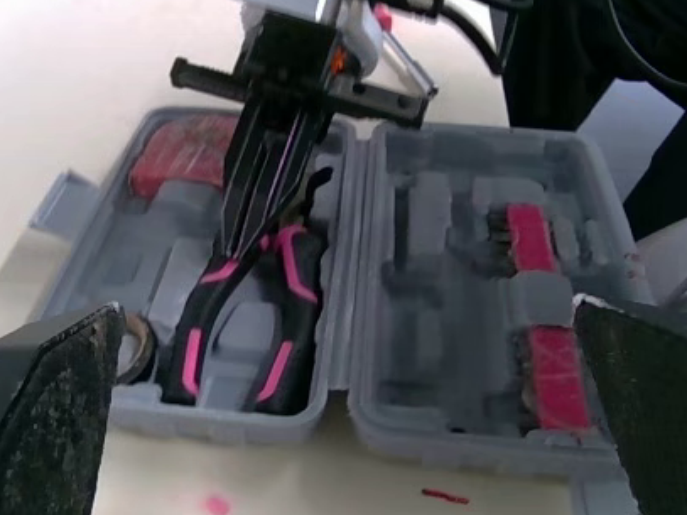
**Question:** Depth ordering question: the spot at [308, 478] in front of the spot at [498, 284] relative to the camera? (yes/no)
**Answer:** yes

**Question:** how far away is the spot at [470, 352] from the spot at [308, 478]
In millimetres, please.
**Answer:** roughly 79 millimetres

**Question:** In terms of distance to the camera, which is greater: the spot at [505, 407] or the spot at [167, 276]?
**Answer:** The spot at [167, 276], by depth.

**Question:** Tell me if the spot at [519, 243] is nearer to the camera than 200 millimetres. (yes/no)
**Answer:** no

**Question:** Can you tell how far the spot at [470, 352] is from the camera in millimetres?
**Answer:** I'd estimate 264 millimetres.

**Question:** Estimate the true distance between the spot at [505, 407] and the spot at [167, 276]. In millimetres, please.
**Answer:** About 147 millimetres, straight-line.

